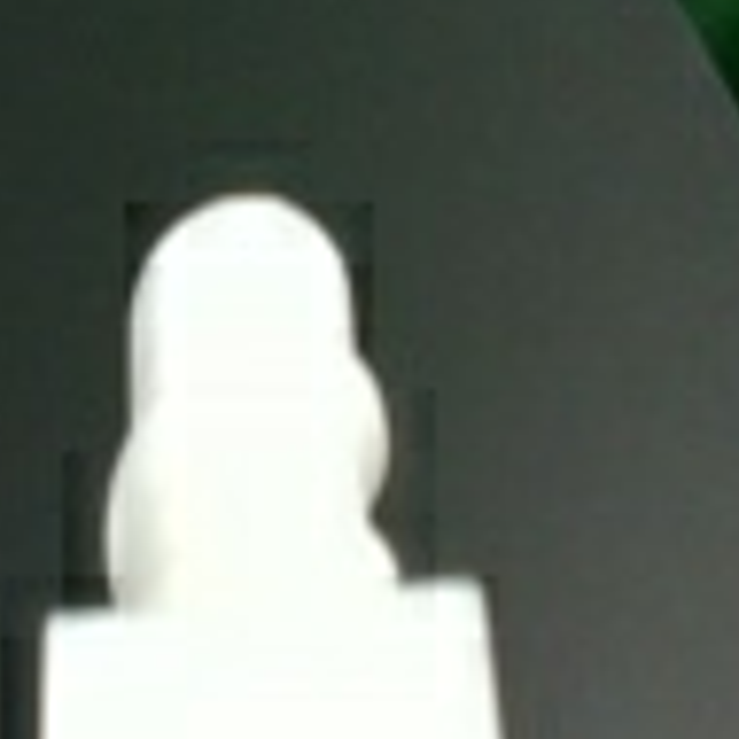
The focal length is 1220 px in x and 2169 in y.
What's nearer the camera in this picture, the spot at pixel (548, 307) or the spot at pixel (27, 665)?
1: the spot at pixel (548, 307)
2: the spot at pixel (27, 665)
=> 2
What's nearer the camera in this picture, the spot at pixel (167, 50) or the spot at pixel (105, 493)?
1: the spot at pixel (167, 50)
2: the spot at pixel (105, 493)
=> 2
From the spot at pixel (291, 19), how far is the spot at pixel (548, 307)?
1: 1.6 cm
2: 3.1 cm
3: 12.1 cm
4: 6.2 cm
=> 4
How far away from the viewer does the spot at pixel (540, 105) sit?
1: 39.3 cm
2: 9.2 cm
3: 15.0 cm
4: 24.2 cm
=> 4
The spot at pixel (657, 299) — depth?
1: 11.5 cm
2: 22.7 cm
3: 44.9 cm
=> 2
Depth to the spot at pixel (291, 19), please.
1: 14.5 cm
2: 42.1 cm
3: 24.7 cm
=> 3
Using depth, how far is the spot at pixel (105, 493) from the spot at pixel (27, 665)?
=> 2.2 cm
